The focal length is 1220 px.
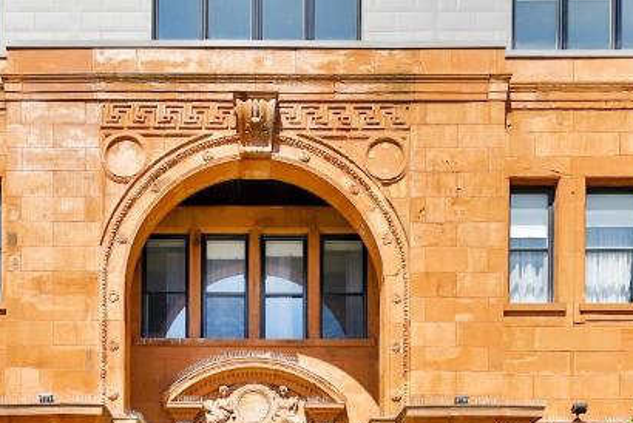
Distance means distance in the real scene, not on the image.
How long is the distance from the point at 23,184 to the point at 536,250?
868 centimetres

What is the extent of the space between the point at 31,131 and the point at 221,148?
10.3 feet

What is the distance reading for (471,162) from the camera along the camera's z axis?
66.5ft

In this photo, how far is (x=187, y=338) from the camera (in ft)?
70.2

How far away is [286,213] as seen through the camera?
21.8m

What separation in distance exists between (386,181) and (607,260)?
161 inches

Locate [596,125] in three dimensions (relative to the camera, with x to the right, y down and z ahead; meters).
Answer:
(4.71, -1.42, 21.05)

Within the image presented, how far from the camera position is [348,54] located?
67.5 feet

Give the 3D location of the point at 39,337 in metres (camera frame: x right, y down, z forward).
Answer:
(-4.47, 2.02, 19.39)

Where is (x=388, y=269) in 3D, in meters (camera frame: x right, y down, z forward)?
(1.18, 0.96, 20.16)

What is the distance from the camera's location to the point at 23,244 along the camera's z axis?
19.7m

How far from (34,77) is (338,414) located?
7659 mm

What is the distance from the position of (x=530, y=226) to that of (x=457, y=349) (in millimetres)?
2815

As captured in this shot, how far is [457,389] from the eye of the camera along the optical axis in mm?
19462

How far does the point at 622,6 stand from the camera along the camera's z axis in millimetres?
21732

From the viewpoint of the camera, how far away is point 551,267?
825 inches

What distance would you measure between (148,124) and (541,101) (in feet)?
21.6

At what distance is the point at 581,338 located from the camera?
67.0ft
